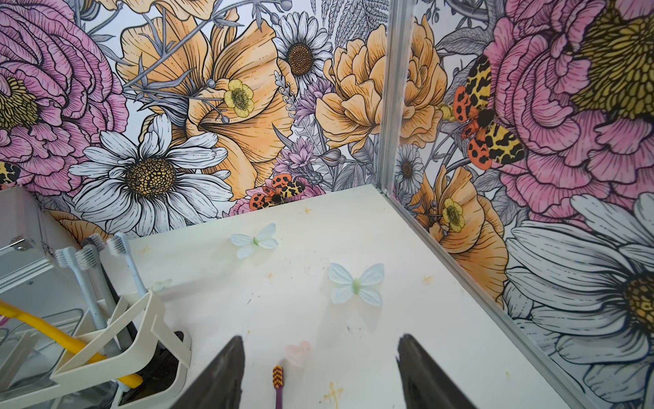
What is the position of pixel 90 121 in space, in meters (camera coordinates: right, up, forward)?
(-0.427, 0.159, 0.423)

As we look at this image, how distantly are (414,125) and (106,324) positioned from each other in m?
0.618

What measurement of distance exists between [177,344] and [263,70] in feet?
1.523

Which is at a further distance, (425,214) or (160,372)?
(425,214)

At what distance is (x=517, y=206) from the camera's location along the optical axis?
34.3cm

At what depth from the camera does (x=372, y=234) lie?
499mm

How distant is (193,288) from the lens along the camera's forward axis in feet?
1.390

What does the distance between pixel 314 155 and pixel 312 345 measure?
0.411m

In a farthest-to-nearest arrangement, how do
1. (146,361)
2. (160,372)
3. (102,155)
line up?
(102,155), (160,372), (146,361)

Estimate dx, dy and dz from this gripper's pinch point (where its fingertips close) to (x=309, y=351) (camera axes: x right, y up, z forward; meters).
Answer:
(-0.017, -0.134, 0.233)

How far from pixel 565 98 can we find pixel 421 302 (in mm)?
305

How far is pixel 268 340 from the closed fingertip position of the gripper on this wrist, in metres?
0.290

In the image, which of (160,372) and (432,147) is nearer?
(160,372)

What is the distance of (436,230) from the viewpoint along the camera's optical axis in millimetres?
530

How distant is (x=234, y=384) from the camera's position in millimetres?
81

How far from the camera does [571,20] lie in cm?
24.4

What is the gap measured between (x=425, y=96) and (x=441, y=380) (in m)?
0.520

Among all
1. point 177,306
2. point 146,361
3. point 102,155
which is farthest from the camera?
point 102,155

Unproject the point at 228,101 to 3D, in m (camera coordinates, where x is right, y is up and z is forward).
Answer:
(-0.191, 0.215, 0.469)

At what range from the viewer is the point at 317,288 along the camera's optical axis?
0.407 m

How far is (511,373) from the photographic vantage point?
29.2 centimetres

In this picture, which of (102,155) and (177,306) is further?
(102,155)

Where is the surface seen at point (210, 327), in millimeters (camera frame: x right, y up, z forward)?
(-177, -169, 366)

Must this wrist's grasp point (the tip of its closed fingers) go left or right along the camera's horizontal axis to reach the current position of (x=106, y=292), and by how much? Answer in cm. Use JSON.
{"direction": "left", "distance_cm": 24.8}

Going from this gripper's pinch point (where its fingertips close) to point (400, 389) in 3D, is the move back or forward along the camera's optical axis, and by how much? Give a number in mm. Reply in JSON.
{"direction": "forward", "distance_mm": 192}

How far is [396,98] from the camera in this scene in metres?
0.545

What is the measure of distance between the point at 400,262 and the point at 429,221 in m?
0.173
